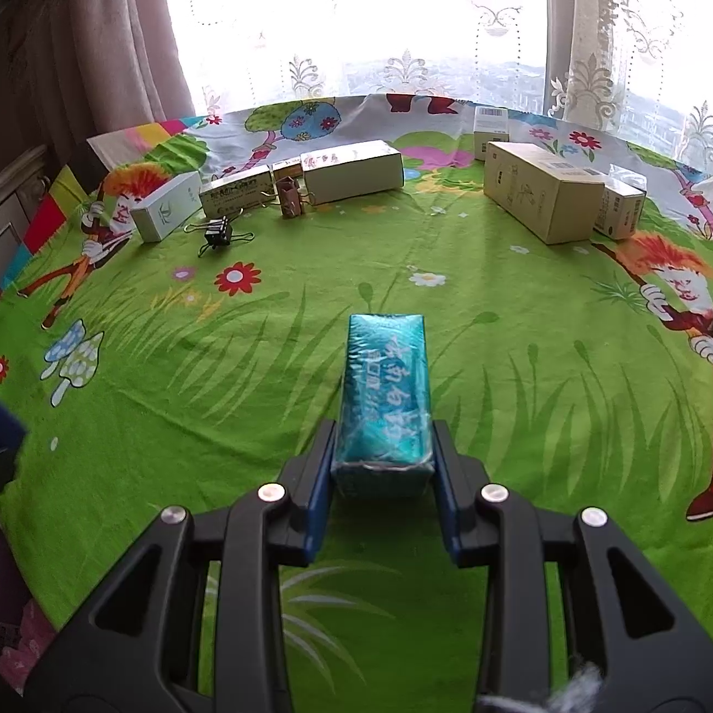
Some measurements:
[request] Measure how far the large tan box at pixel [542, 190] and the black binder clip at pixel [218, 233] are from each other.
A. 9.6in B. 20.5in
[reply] A.
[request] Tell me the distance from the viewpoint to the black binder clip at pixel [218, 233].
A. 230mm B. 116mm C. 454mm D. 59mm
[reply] A.
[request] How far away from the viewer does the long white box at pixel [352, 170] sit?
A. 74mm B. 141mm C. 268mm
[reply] C.
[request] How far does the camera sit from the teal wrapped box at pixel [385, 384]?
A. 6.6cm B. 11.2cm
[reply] B.
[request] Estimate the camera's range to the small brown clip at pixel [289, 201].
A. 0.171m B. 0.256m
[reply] B.
